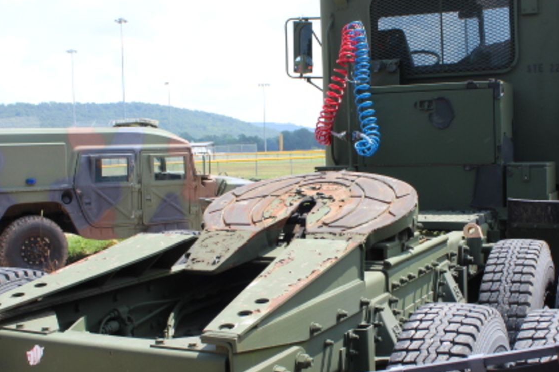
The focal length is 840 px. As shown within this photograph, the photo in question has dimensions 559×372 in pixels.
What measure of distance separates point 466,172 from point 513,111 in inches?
25.4

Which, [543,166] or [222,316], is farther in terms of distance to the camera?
[543,166]

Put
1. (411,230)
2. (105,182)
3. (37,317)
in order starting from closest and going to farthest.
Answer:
(37,317), (411,230), (105,182)

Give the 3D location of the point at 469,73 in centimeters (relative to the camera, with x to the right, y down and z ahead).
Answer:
(138, -82, 604)

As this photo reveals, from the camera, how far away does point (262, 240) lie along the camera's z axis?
380 centimetres

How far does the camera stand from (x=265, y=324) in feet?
9.14

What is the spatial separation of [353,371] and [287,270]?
0.52m

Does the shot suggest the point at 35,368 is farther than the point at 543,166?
No

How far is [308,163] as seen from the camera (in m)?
42.7

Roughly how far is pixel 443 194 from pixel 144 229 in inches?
325

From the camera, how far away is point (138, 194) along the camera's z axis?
12.9 meters

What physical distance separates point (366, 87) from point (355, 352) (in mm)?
2614

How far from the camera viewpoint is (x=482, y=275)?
449 centimetres

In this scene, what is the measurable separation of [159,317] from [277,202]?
30.9 inches

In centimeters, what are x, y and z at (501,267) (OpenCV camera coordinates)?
(119, 44, 441)

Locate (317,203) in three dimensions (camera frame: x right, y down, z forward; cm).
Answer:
(19, 8, 404)

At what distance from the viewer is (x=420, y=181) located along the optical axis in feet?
18.8

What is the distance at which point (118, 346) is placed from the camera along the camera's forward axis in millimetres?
2878

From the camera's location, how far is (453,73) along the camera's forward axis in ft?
19.9

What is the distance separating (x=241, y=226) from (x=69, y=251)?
1029 centimetres

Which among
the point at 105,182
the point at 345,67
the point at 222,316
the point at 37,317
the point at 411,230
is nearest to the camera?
the point at 222,316

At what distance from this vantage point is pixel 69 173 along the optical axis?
12.5 m
